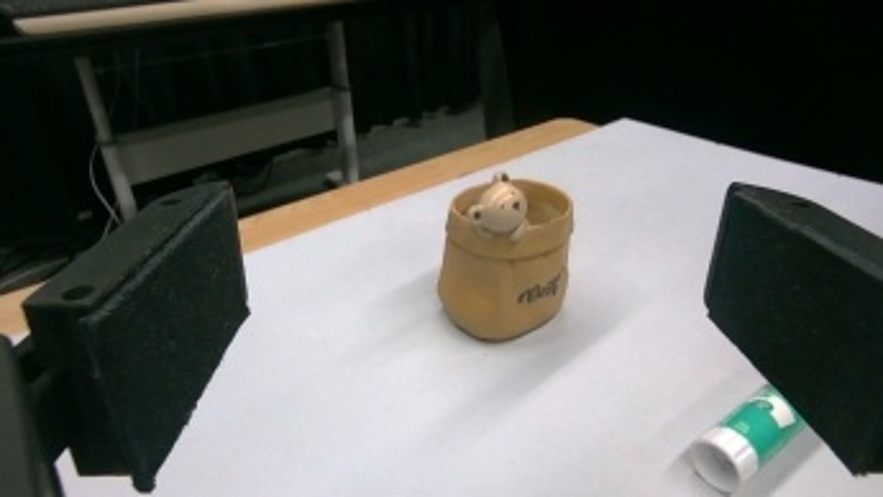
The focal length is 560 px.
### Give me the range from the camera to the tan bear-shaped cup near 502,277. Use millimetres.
~327 millimetres

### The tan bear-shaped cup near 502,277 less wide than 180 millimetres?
yep

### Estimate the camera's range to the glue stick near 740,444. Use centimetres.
~24.8 centimetres

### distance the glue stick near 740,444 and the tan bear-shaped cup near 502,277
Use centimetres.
~14.4 centimetres

